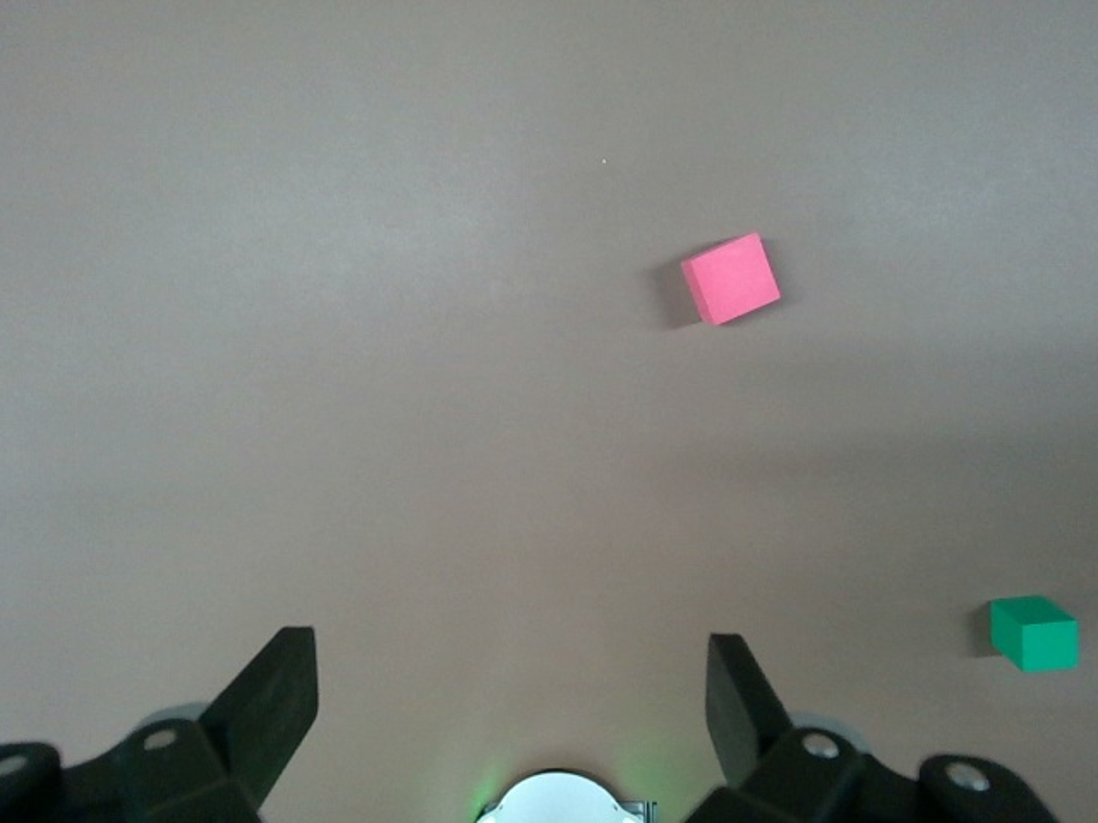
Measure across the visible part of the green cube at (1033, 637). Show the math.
Real size ≈ 7.0 cm
Edge pixels: (1033, 597), (1033, 671)
Size in pixels = 671 − 597 = 74 px
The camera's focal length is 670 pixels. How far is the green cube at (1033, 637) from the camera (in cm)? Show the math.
Distance = focal length × real size / size in pixels = 670 × 7.0 / 74 = 63.4 cm
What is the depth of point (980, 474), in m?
0.636
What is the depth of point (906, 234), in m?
0.594
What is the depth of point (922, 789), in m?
0.098
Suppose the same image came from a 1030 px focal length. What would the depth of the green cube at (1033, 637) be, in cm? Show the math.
Distance = focal length × real size / size in pixels = 1030 × 7.0 / 74 = 97.4 cm
